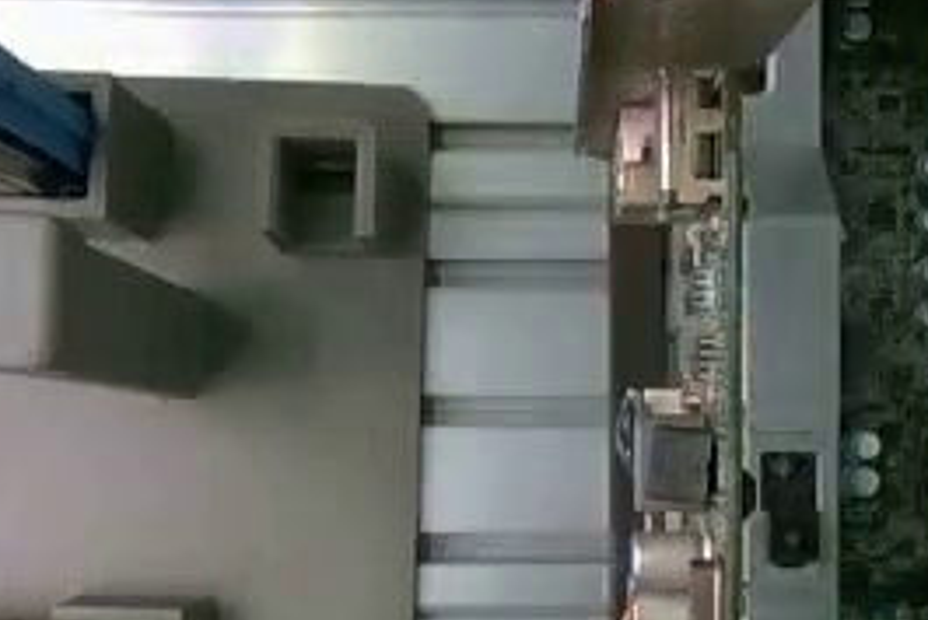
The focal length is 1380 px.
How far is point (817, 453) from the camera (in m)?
0.234
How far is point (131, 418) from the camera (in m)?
0.393
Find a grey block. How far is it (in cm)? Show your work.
Pixel: (15, 295)
Edges: (58, 378), (76, 232)
Apparent span = sqrt((76 - 58)^2 + (378 - 232)^2) = 147 px
Real span ≈ 2.8 cm
Distance from the camera = focal length * real span / apparent span = 1380 * 2.8 / 147 = 26.3 cm
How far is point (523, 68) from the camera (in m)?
0.399
